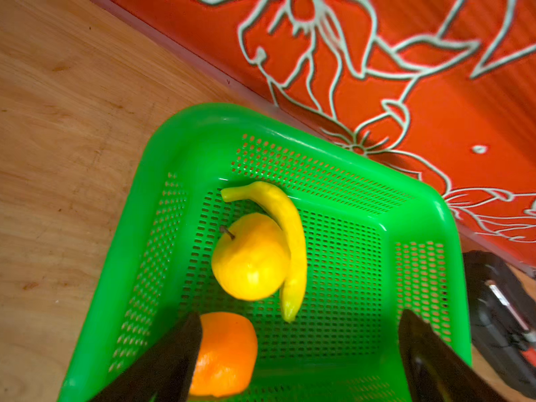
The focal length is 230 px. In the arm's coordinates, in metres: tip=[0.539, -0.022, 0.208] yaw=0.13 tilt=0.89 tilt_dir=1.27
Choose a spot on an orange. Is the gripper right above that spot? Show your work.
Orange: at (227, 357)
Where the gripper would land: (230, 297)
Error right in the picture ≈ -0.002 m
Error up in the picture ≈ -0.040 m
Picture right, in the arm's axes = (cos(yaw), sin(yaw)) = (cos(0.13), sin(0.13)) = (0.992, 0.130)
Picture up, in the arm's axes = (-sin(yaw), cos(yaw)) = (-0.130, 0.992)
Move = error right * picture right + error up * picture up = -0.002 * (0.992, 0.130) + (-0.040) * (-0.130, 0.992) = (0.003, -0.040) m
New position = tip + move = (0.539, -0.022) + (0.003, -0.040) = (0.542, -0.062) m
Distance to move = sqrt(0.003^2 + (-0.040)^2) = 0.040 m
Lined up (within 0.02 m)? 0.040 >= 0.02, so no
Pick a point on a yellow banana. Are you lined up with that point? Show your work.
Yellow banana: at (269, 197)
Where the gripper would land: (230, 297)
Error right in the picture ≈ 0.042 m
Error up in the picture ≈ 0.100 m
Picture right, in the arm's axes = (cos(yaw), sin(yaw)) = (cos(0.13), sin(0.13)) = (0.992, 0.130)
Picture up, in the arm's axes = (-sin(yaw), cos(yaw)) = (-0.130, 0.992)
Move = error right * picture right + error up * picture up = 0.042 * (0.992, 0.130) + 0.100 * (-0.130, 0.992) = (0.029, 0.105) m
New position = tip + move = (0.539, -0.022) + (0.029, 0.105) = (0.568, 0.083) m
Distance to move = sqrt(0.029^2 + 0.105^2) = 0.109 m
Lined up (within 0.02 m)? 0.109 >= 0.02, so no
